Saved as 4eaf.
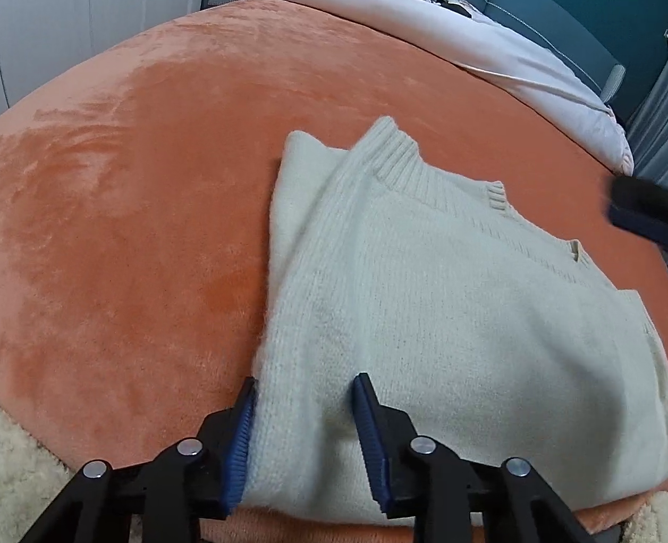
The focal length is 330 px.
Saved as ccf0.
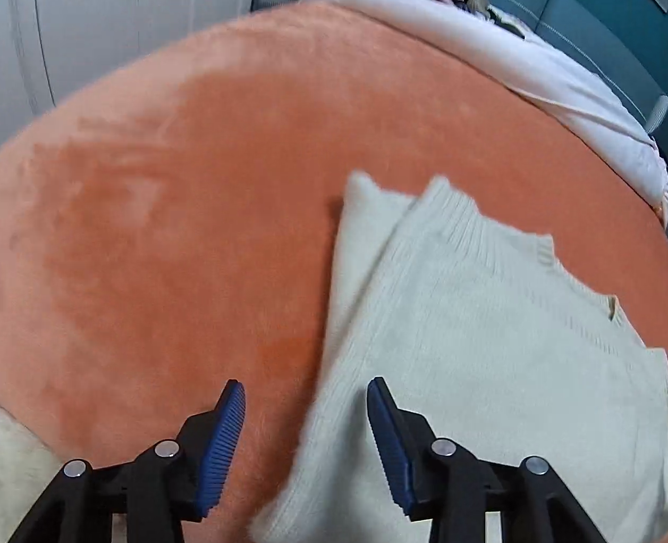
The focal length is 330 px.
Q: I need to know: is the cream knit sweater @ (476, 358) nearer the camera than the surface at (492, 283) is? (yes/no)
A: Yes.
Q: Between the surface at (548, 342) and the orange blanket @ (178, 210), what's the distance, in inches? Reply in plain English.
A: A straight line from the surface at (548, 342) to the orange blanket @ (178, 210) would be 10.8 in long.
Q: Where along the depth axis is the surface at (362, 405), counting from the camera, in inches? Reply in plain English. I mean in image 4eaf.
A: Seen from the camera, the surface at (362, 405) lies at a depth of 4.1 in.
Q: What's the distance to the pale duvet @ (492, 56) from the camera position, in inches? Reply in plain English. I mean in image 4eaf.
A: The picture puts the pale duvet @ (492, 56) at a depth of 30.2 in.
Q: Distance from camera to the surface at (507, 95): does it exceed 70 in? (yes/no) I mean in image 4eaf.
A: No.
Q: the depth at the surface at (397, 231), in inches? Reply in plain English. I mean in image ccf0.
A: Seen from the camera, the surface at (397, 231) lies at a depth of 7.8 in.
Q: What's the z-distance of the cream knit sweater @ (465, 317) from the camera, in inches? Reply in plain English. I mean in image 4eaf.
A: The cream knit sweater @ (465, 317) is at a depth of 6.8 in.
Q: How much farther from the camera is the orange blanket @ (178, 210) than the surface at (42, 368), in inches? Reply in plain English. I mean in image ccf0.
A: The difference in camera distance, the orange blanket @ (178, 210) minus the surface at (42, 368), is 3.0 in.
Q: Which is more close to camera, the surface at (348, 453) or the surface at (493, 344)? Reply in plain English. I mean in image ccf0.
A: Measured from the camera, the closer of the surface at (348, 453) and the surface at (493, 344) is the surface at (348, 453).
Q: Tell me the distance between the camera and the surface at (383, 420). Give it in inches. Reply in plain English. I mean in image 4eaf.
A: The camera sees the surface at (383, 420) at a depth of 3.5 in.
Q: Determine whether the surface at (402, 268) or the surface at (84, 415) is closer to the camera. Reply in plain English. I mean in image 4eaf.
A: The surface at (402, 268) and the surface at (84, 415) differ in depth, and the closer of them is the surface at (84, 415).
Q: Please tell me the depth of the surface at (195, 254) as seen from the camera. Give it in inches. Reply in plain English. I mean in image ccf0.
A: From where the picture was taken, the surface at (195, 254) is about 7.0 in away.
